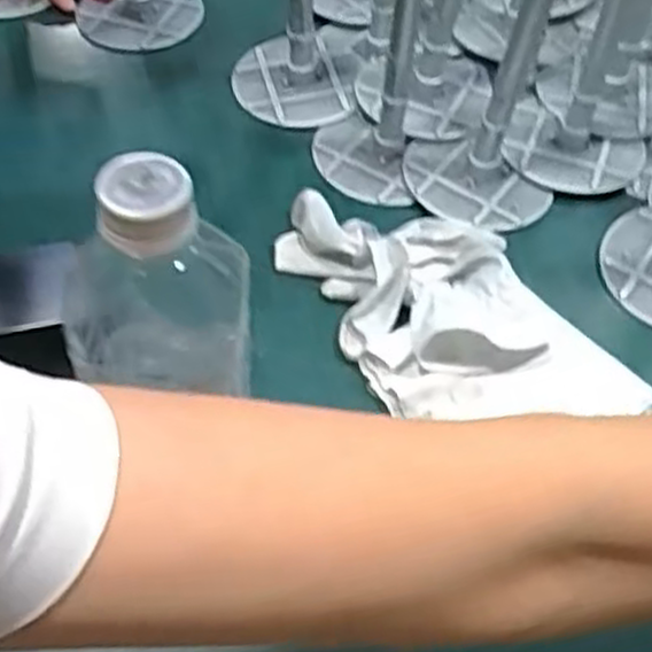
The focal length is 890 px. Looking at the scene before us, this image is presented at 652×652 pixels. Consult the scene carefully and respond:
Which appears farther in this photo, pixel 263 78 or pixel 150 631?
pixel 263 78

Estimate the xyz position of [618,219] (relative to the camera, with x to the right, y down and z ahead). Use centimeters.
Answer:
(17.6, -6.4, 55.2)

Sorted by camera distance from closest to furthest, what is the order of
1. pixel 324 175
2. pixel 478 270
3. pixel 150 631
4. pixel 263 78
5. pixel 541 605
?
1. pixel 150 631
2. pixel 541 605
3. pixel 478 270
4. pixel 324 175
5. pixel 263 78

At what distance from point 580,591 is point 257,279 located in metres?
0.307

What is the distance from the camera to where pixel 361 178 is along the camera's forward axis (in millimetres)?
567

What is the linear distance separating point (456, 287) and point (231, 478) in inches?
12.27

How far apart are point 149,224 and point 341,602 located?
126 millimetres

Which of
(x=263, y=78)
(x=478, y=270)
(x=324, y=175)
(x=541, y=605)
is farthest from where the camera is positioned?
(x=263, y=78)

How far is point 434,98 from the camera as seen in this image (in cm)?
60.4

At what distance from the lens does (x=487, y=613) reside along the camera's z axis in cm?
24.4

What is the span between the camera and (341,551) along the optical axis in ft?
0.695

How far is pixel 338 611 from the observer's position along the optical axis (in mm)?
218

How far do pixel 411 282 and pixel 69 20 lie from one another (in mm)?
352

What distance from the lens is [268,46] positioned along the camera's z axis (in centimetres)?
63.4

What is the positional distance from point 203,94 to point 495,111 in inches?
7.85

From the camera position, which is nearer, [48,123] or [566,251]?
[566,251]

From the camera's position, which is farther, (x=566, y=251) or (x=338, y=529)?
(x=566, y=251)

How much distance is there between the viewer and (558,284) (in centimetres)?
52.0

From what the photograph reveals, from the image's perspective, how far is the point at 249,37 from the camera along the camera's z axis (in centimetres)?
63.7

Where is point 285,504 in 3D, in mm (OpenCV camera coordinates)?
(-10, 42, 209)

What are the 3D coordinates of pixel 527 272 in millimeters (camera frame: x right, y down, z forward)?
(116, -31, 524)

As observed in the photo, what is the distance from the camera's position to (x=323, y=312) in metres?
0.505

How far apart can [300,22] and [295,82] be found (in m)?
0.046
